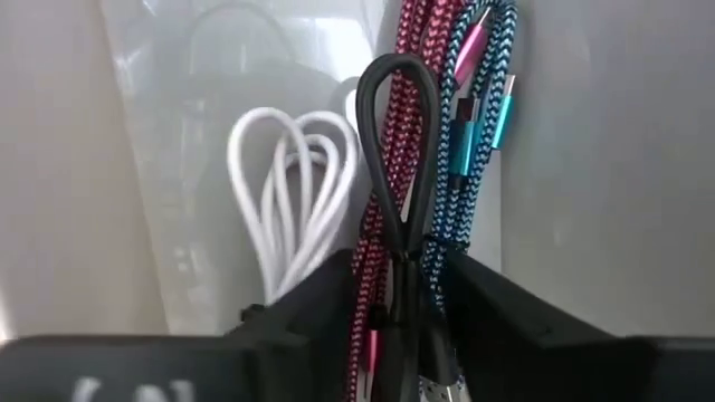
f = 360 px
Is the separation between the point at <155, 274> and the camera under 0.2 m?
yes
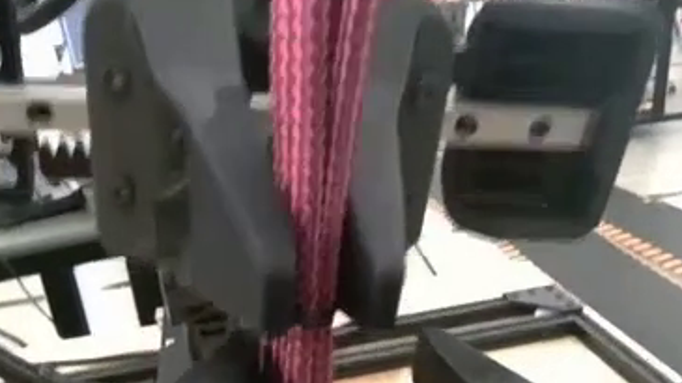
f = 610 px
Is the separation between the point at <426, 370> and the camera under 0.2 m?
yes
